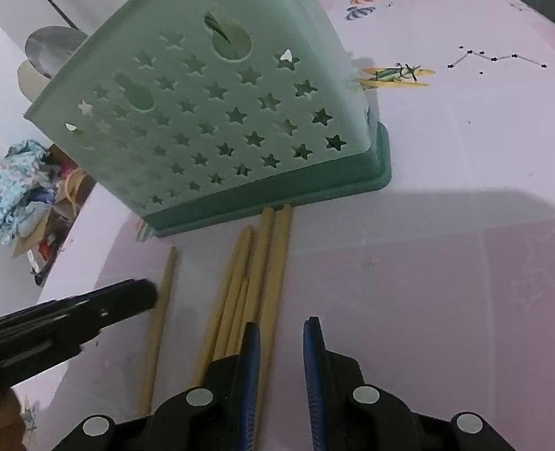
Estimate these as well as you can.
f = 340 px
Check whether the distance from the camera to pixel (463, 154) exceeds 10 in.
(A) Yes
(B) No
(B) No
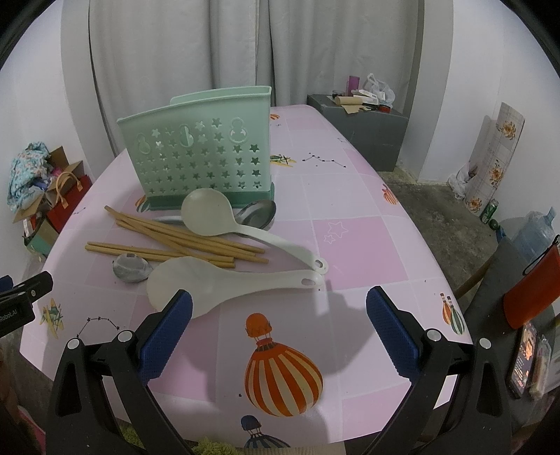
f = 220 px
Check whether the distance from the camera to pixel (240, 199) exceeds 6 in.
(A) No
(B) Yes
(B) Yes
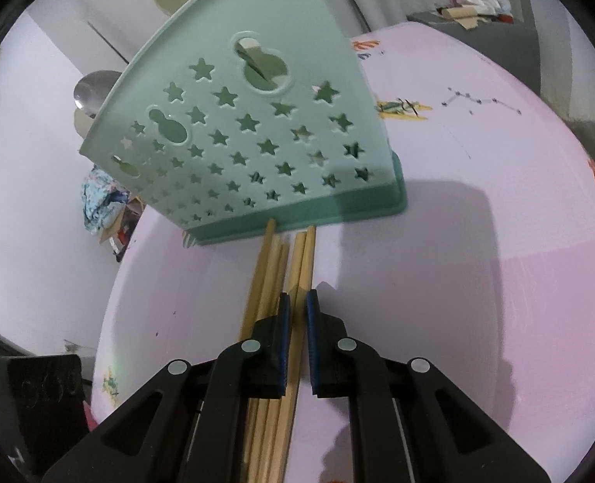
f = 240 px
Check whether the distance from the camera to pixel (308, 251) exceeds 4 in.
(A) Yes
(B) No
(A) Yes
